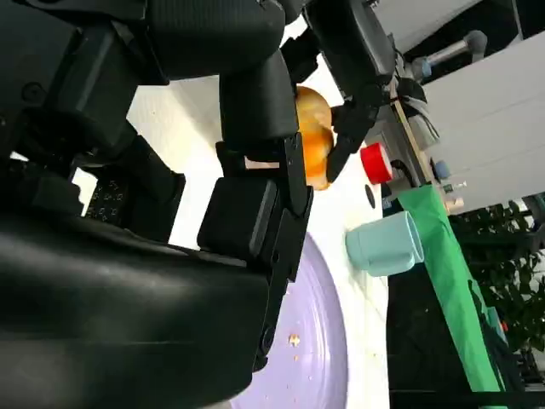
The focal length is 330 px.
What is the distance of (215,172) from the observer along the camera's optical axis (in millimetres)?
248

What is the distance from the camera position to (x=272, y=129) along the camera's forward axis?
0.295 feet

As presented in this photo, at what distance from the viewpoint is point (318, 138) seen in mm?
228

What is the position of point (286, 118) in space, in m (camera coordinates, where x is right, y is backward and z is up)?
(0.004, -0.091, 0.023)

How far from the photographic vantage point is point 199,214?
228 mm

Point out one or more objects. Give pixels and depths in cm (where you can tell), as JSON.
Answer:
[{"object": "plate", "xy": [319, 359]}, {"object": "mug", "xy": [387, 243]}, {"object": "held roll", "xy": [314, 141], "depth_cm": 22.7}]

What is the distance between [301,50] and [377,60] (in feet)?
0.20

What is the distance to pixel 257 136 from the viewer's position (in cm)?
9.1

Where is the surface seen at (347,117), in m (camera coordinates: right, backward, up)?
(0.051, -0.226, 0.058)

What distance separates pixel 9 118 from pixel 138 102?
0.17 meters

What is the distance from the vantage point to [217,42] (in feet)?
0.24

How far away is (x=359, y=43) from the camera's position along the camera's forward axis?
19.9cm

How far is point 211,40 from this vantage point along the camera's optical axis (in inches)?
2.84

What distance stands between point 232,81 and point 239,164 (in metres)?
0.03
